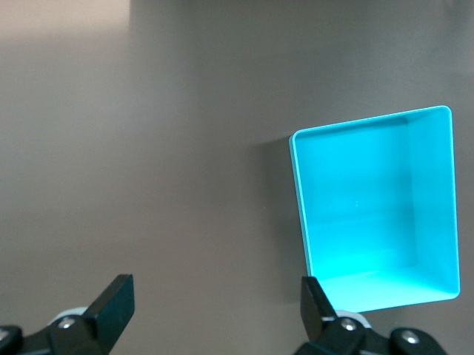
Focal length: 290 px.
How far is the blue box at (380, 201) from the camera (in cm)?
50.5
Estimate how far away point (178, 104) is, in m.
0.53
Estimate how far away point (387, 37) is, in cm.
50.6
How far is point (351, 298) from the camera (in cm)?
51.5
